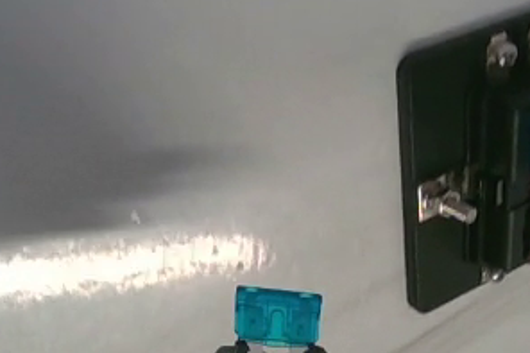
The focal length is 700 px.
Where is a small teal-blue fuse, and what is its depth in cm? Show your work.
Pixel: (276, 319)
Opposite edges: (236, 314), (319, 322)
Apparent size = sqrt((319 - 236)^2 + (322 - 314)^2) = 83 px
Real size: about 1.8 cm
Depth = focal length * real size / apparent size = 700 * 1.8 / 83 = 15.2 cm
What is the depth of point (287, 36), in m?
0.164
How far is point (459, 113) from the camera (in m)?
0.194
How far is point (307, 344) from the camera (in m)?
0.149
